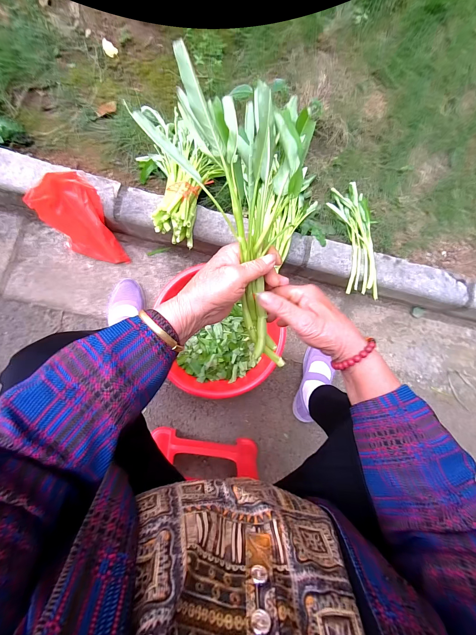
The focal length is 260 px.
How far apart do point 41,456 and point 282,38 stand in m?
1.201

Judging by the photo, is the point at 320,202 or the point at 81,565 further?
the point at 320,202

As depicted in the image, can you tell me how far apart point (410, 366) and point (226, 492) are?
0.824 meters

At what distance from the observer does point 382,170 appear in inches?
32.68

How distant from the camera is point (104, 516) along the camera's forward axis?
184 mm

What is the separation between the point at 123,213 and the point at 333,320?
2.011 feet

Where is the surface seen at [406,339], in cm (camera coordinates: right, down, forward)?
(55.6, 7.2, 84.8)

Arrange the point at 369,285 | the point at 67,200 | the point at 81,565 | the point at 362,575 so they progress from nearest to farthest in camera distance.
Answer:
1. the point at 81,565
2. the point at 362,575
3. the point at 67,200
4. the point at 369,285

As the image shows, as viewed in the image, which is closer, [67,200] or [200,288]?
[200,288]

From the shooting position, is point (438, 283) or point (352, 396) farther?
point (438, 283)

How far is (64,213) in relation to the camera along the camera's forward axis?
2.068ft

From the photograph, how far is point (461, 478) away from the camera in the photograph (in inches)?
9.83

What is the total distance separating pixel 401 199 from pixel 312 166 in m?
0.304

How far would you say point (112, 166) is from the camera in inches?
29.05

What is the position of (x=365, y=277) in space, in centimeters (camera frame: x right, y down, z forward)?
(35.4, -11.0, 71.2)

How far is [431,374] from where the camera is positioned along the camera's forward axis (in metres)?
0.845

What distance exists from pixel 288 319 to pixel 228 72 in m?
0.957

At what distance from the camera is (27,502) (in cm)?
18.6

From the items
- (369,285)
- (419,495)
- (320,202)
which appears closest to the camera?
(419,495)

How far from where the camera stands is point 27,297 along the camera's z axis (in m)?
0.736

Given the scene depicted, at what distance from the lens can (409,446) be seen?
10.32 inches

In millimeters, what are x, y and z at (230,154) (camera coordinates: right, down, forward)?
(-7, -155, 243)

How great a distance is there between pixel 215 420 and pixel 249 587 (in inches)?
23.06
